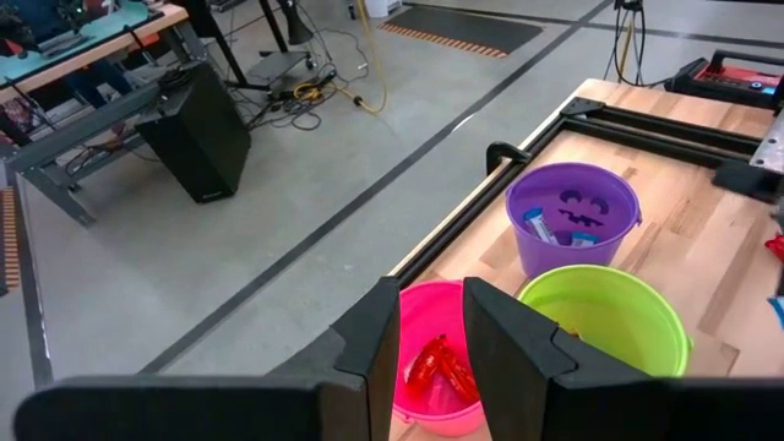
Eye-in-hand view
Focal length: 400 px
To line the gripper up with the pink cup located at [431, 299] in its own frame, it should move 0.03 metres to the right and 0.18 metres down.
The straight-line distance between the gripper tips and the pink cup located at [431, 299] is 0.35 metres.
